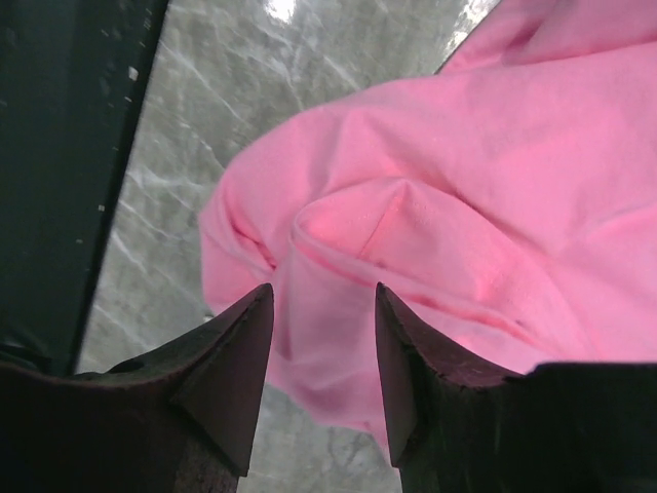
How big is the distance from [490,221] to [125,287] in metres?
0.219

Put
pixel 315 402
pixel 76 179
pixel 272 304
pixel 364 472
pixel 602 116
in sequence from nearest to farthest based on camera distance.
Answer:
pixel 272 304 → pixel 602 116 → pixel 315 402 → pixel 76 179 → pixel 364 472

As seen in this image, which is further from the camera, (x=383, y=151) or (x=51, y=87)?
(x=51, y=87)

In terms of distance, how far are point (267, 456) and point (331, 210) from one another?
0.211 meters

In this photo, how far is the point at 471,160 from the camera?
18.4cm

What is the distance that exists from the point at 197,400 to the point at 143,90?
7.74 inches

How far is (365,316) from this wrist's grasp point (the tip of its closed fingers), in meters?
0.048

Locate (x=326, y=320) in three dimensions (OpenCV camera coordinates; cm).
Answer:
(-0.5, 3.6, 19.3)

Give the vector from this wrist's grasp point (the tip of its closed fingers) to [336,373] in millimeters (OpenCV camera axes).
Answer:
(5, 45, 49)

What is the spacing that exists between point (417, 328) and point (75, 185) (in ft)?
0.726

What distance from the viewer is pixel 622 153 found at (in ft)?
0.590

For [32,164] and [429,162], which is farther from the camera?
[32,164]

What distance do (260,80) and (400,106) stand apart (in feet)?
0.255

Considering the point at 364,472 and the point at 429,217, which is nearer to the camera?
the point at 429,217

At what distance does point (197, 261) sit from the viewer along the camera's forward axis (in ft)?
0.808

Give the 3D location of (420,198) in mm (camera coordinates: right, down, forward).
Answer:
(39, -21, 186)

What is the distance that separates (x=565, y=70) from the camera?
175mm

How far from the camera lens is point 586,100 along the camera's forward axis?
175 millimetres

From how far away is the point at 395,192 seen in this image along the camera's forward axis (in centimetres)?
18.4

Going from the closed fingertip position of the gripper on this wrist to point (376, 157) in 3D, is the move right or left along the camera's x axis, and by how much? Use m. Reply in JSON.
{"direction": "right", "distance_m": 0.024}

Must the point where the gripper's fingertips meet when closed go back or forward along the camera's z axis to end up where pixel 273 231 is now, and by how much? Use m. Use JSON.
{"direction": "forward", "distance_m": 0.055}

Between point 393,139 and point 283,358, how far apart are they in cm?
11.9

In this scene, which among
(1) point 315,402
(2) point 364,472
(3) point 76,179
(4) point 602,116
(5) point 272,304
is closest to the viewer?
(5) point 272,304

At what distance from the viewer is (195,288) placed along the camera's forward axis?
9.93 inches

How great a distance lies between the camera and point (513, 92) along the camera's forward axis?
0.585 feet

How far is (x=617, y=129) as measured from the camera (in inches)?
7.01

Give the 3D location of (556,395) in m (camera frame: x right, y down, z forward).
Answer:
(0.018, 0.012, 0.033)
